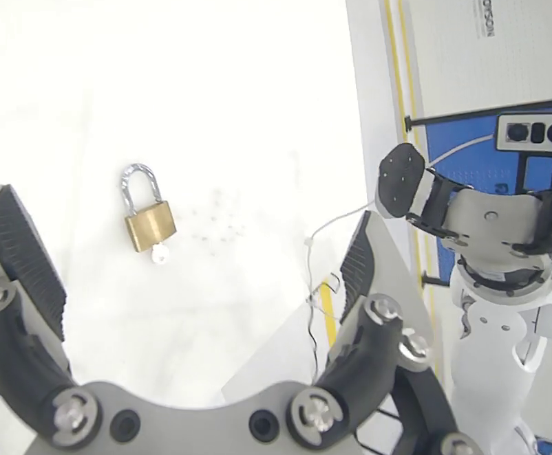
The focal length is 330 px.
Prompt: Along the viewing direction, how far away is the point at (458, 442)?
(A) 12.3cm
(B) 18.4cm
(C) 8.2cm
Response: (C) 8.2cm

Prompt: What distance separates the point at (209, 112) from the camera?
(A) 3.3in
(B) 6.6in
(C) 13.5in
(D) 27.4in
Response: (C) 13.5in

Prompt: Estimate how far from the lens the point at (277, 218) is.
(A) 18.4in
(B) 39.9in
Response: (A) 18.4in

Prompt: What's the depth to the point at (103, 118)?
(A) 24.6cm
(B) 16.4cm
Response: (A) 24.6cm

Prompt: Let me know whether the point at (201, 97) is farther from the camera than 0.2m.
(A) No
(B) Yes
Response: (B) Yes

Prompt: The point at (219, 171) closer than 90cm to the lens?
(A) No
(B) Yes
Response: (B) Yes

